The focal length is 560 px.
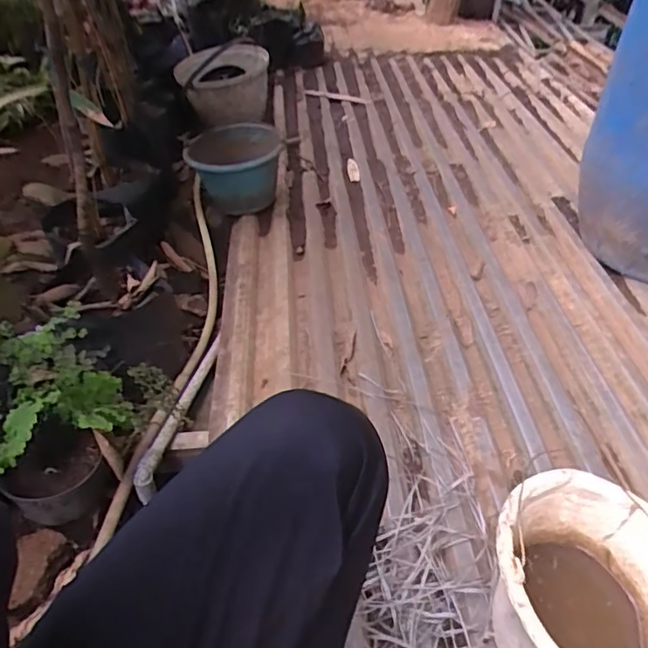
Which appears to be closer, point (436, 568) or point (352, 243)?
point (436, 568)

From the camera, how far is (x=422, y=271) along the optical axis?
1.275 meters

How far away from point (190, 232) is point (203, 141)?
0.743 ft

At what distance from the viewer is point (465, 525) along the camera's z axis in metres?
0.804

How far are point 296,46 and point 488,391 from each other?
1.554 metres

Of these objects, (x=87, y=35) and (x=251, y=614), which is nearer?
(x=251, y=614)

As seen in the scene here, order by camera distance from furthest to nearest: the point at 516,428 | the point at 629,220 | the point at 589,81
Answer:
1. the point at 589,81
2. the point at 629,220
3. the point at 516,428

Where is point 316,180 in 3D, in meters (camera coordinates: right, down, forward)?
(-0.020, -0.386, 1.508)

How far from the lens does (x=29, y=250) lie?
1335 millimetres

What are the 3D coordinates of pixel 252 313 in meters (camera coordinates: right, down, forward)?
(-0.148, -0.023, 1.167)

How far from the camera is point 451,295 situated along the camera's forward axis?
1209mm

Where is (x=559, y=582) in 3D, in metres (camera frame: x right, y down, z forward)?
(0.365, 0.401, 0.869)

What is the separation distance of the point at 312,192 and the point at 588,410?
84.3cm

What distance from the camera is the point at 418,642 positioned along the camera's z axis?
684 millimetres

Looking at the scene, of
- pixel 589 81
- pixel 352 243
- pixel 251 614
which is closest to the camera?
pixel 251 614

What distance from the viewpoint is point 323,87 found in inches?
73.07

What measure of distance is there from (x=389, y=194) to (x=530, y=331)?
563 millimetres

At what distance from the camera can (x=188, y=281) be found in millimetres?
1345

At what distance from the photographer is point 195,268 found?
135.3 cm

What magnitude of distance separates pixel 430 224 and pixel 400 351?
1.530ft

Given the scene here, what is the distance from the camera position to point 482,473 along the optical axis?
883mm

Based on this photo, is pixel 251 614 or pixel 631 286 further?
pixel 631 286

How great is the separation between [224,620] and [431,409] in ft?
2.089
